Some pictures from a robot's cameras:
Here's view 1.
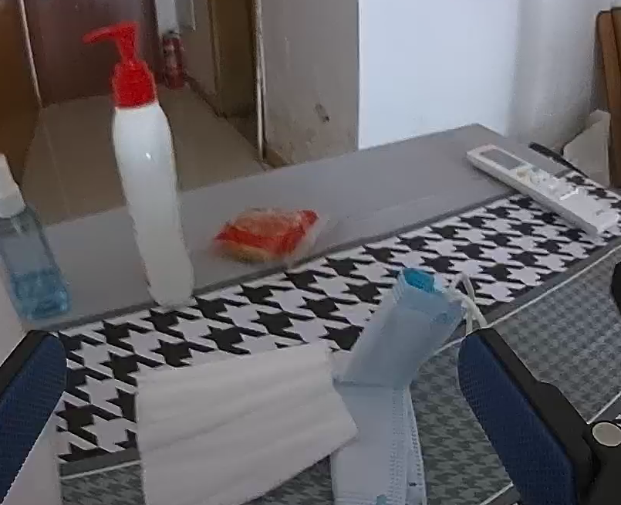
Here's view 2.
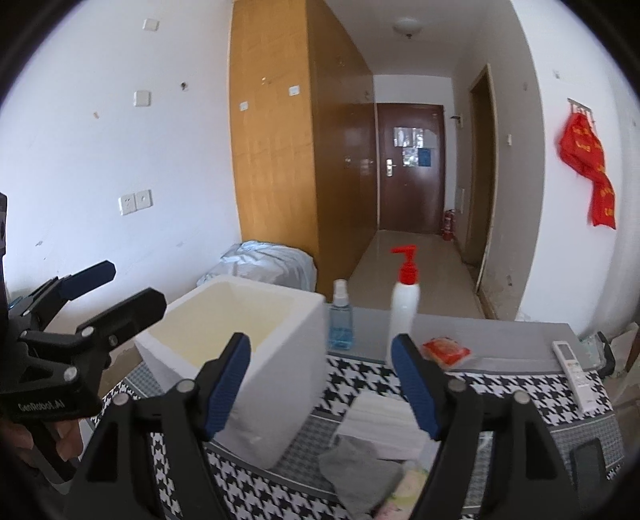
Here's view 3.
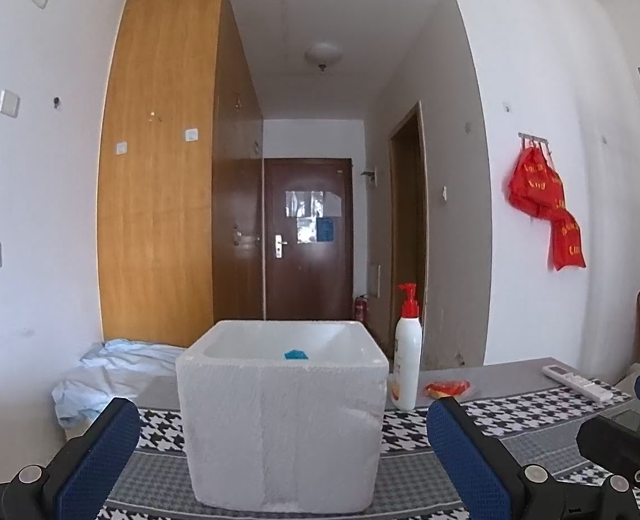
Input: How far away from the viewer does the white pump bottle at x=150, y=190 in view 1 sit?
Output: approx. 0.286 metres
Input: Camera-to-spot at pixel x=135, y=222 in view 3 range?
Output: approx. 1.445 metres
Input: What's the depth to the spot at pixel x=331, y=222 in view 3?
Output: approx. 4.054 metres
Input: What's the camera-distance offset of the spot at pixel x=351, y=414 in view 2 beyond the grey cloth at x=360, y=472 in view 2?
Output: approx. 0.100 metres
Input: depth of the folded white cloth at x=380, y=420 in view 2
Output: approx. 0.275 metres
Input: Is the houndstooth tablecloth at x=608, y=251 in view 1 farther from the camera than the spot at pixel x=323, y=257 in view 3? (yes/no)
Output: no
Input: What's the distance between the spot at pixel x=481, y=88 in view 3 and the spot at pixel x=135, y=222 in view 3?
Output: approx. 1.780 metres
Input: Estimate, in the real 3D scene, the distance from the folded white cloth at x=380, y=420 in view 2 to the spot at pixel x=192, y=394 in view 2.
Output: approx. 0.287 metres
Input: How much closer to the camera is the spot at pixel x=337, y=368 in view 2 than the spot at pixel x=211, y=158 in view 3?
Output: 1.082 metres
